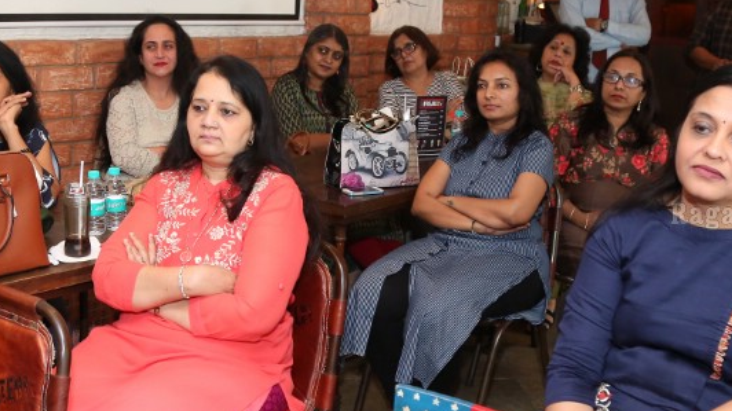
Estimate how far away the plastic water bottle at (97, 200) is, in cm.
277.7
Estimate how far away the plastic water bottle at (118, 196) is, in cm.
276.8
